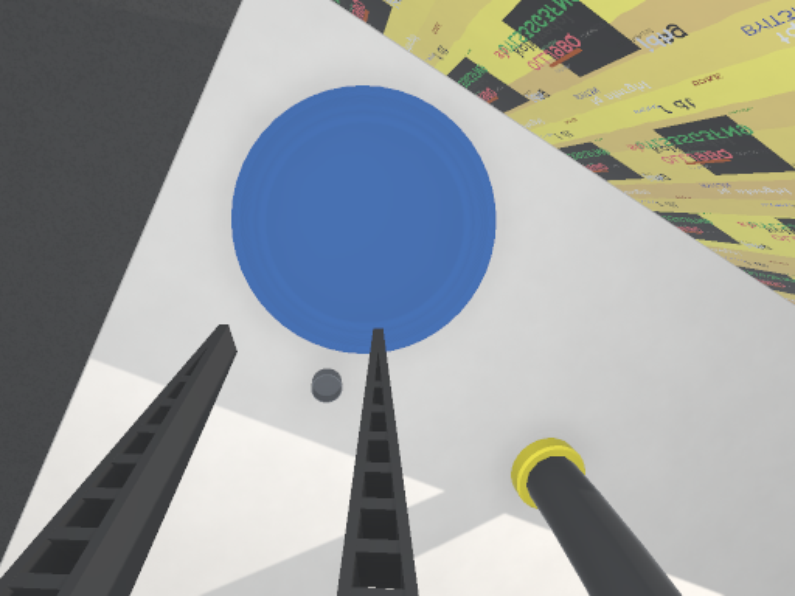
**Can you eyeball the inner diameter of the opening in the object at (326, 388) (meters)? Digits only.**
0.031

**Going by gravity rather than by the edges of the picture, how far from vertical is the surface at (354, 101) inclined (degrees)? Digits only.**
60

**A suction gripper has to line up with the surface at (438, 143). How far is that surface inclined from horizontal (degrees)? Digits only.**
25

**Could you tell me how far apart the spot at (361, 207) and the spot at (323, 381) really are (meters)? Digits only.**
0.190

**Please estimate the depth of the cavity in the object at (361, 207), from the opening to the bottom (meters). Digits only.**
0.017

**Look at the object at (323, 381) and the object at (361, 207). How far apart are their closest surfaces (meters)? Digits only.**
0.030

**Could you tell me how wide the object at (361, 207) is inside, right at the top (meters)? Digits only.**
0.254

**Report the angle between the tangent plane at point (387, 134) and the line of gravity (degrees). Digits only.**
89

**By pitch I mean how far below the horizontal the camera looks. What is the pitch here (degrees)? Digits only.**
74

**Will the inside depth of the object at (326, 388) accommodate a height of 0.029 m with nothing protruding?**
No.

